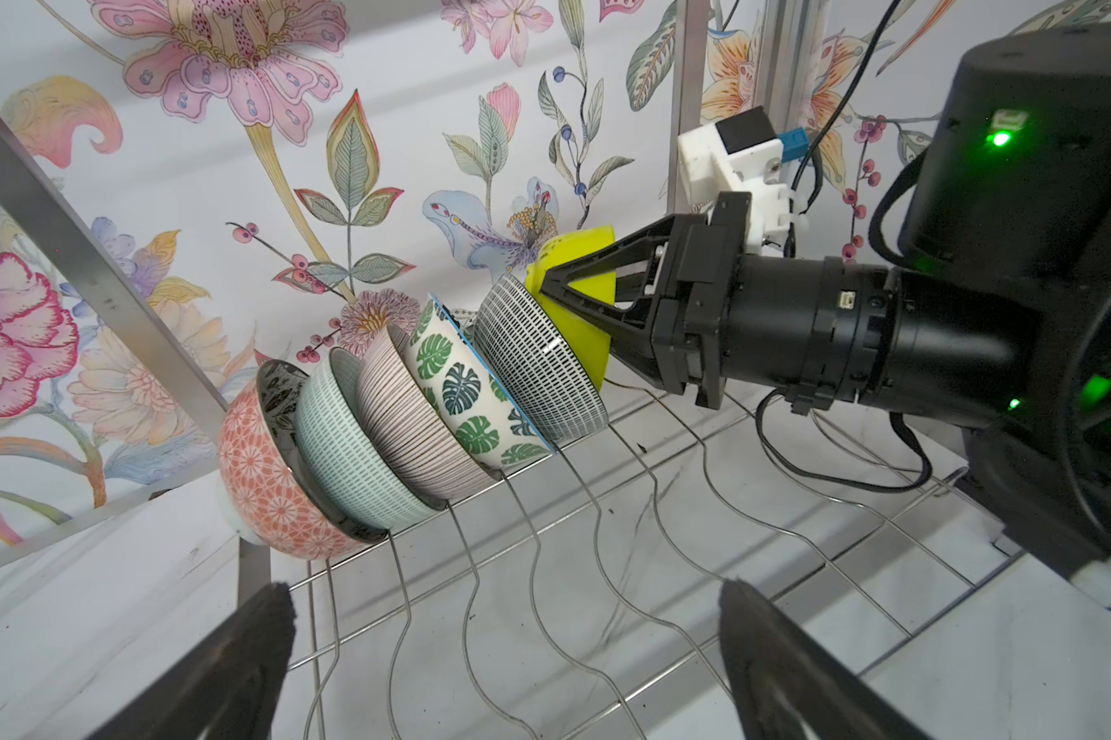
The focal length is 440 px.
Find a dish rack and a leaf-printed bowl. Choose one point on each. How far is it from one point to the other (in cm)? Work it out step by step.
Dish rack: at (388, 676), depth ≈ 24.5 cm
Leaf-printed bowl: at (454, 376), depth ≈ 23.0 cm
Difference in the image plane ≈ 16.1 cm
Depth difference = 24.5 − 23.0 = 1.5 cm
Distance = √(difference in the image plane² + depth difference²) = √(16.1² + 1.5²) = 16.2 cm
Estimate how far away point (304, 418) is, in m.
0.229
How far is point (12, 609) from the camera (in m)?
0.326
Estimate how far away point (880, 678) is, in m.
0.207
